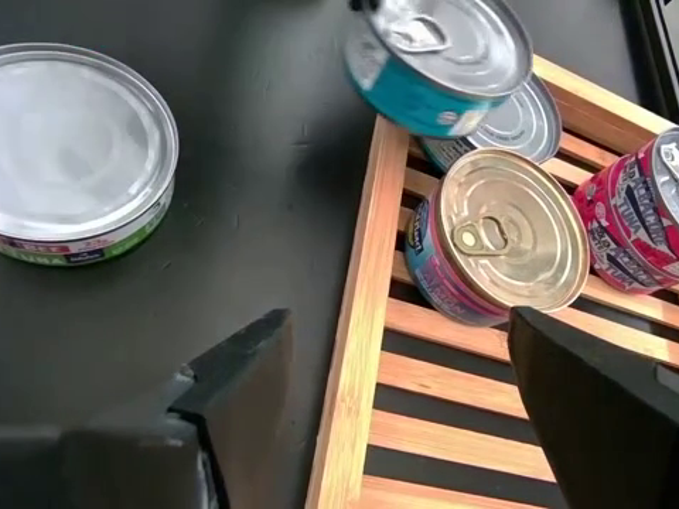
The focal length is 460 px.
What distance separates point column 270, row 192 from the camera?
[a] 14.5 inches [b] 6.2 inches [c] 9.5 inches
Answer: [c]
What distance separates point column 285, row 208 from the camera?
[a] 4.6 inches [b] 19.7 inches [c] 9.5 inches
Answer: [c]
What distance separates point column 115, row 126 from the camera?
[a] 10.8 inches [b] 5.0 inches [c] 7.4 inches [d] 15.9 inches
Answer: [c]
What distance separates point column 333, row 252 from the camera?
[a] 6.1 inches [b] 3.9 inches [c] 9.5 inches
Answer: [c]
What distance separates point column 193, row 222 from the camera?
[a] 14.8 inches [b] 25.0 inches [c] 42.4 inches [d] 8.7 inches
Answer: [d]
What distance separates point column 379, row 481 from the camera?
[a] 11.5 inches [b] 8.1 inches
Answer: [b]
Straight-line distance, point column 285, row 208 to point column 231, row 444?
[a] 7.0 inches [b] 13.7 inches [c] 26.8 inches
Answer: [a]
